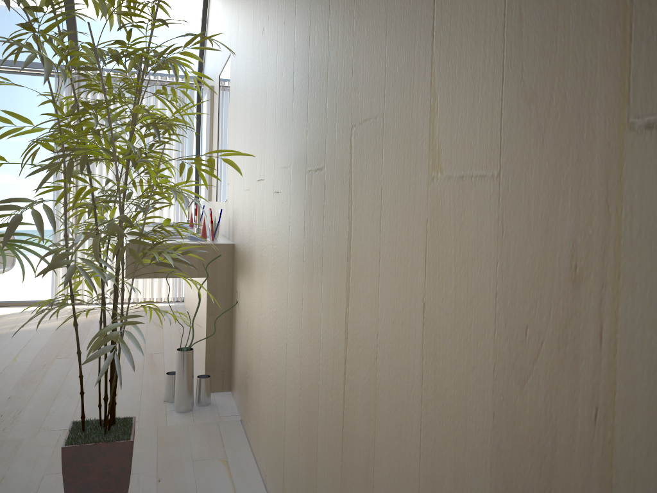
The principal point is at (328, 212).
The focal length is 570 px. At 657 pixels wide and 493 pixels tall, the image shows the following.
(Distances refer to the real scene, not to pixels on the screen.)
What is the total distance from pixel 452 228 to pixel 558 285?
22cm

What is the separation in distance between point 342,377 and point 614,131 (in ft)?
2.82

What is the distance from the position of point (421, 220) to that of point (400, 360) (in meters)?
0.24

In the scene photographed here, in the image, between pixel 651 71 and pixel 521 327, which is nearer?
pixel 651 71

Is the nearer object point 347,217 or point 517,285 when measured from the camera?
point 517,285

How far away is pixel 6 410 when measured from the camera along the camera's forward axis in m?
2.63

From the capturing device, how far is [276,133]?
194 centimetres

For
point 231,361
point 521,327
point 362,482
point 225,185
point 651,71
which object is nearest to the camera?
point 651,71

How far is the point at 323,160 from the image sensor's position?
4.56ft

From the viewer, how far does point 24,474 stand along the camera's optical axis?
2.04 m

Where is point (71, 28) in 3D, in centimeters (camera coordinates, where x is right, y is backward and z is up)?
(-217, -480, 155)

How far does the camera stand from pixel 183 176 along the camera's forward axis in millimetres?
5256

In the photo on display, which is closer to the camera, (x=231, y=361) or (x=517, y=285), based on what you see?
(x=517, y=285)

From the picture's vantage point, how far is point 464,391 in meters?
0.74

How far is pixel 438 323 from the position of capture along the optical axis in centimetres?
81

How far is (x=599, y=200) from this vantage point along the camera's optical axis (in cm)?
52

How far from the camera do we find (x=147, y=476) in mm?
2049

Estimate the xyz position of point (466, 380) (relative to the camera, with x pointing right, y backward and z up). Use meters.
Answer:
(0.18, -0.73, -0.22)

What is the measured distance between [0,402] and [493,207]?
9.36 ft

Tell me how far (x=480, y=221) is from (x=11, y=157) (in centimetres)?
1559

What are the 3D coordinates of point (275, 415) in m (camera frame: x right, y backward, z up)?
(-0.17, -1.87, -0.67)

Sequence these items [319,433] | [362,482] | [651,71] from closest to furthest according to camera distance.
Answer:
[651,71] → [362,482] → [319,433]

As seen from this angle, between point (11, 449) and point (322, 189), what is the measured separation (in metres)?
1.79
